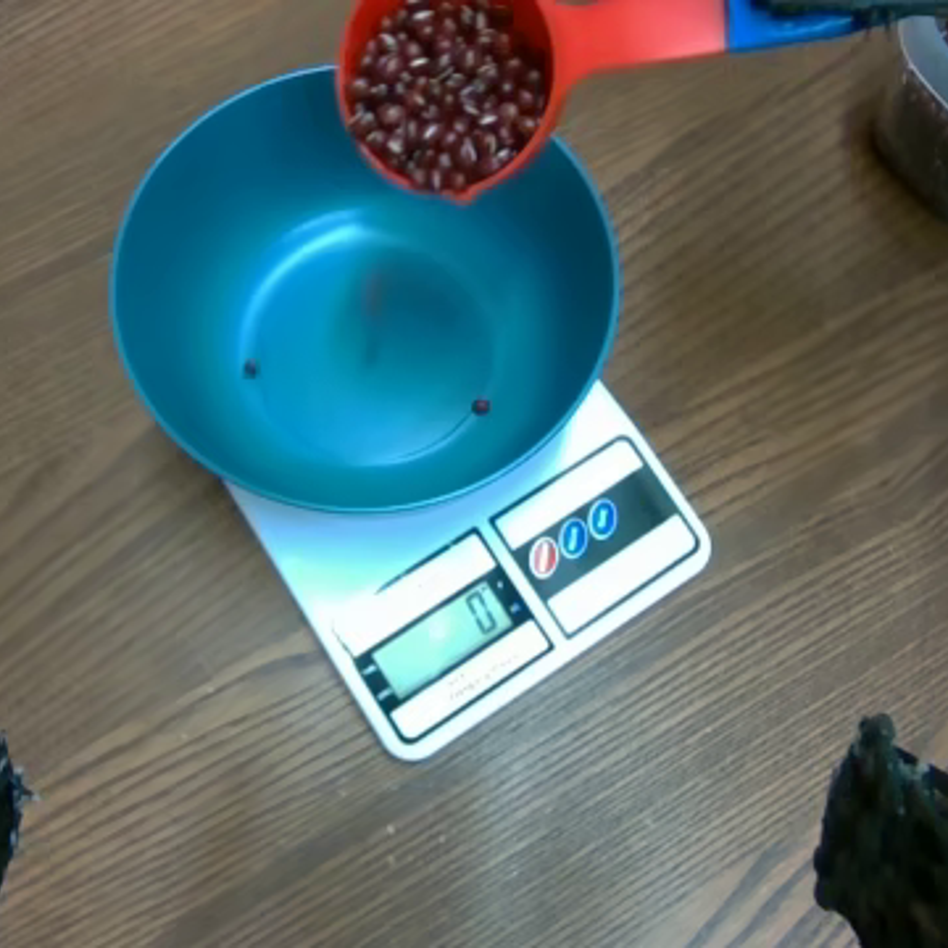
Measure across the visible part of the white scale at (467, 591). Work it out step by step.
Physical size ≈ 15.1 cm
Edge pixels: (316, 631), (638, 431)
Size in pixels = √((638 - 316)² + (631 - 431)²) = 379 px
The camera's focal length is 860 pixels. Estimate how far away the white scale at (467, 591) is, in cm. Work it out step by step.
Depth = focal length · physical size / size in pixels = 860 · 15.1 / 379 = 34.3 cm
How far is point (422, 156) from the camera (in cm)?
23.6
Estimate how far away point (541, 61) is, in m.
0.229
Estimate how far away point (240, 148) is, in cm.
31.2
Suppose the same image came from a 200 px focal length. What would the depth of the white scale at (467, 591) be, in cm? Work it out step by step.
Depth = focal length · physical size / size in pixels = 200 · 15.1 / 379 = 8.0 cm
